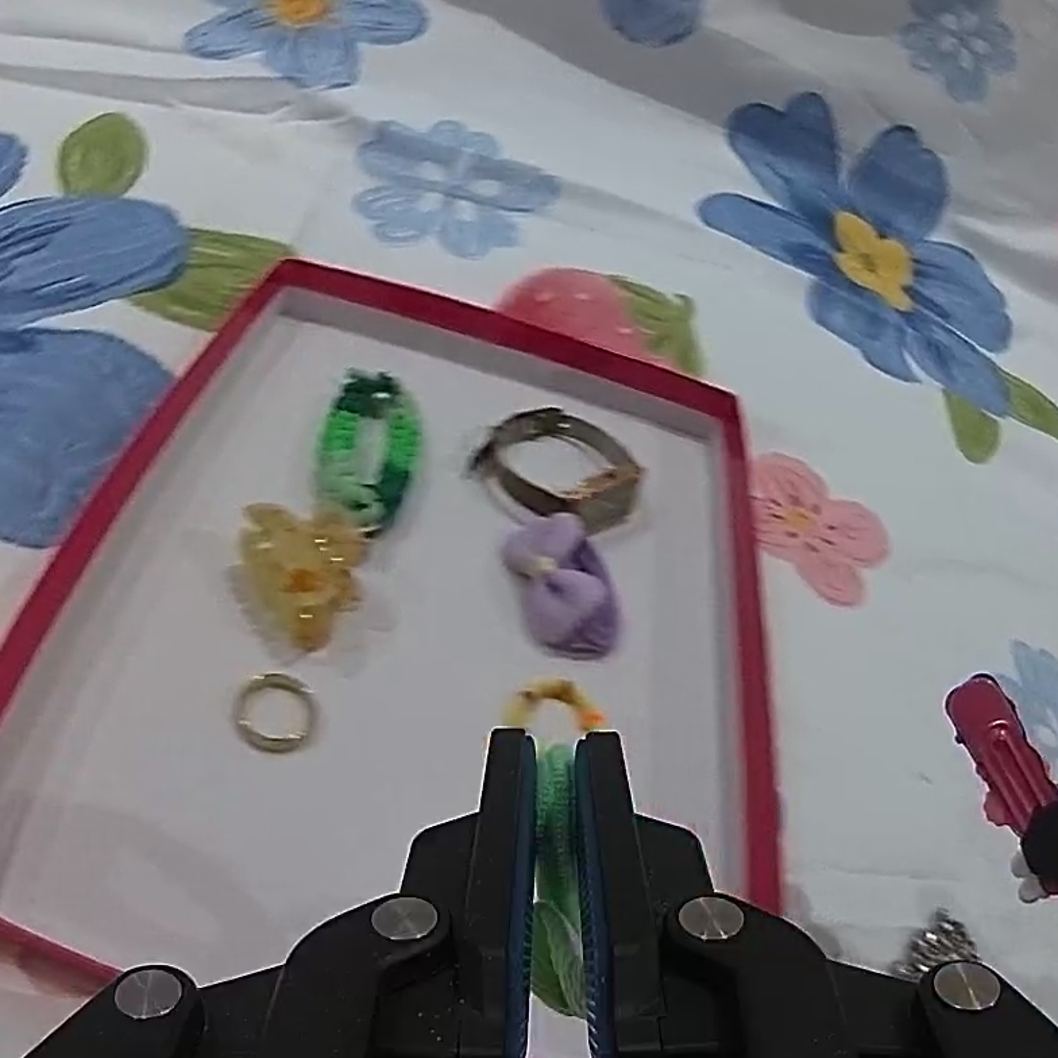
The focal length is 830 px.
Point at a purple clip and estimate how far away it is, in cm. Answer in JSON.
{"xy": [570, 590], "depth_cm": 27.0}
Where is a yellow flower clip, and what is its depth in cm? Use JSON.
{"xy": [300, 576], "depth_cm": 23.4}
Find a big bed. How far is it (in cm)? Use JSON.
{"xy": [455, 104], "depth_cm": 44.7}
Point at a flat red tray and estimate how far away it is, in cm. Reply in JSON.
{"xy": [745, 603], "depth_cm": 28.6}
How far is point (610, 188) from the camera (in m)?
0.464
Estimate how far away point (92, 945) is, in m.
0.162
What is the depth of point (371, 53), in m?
0.427
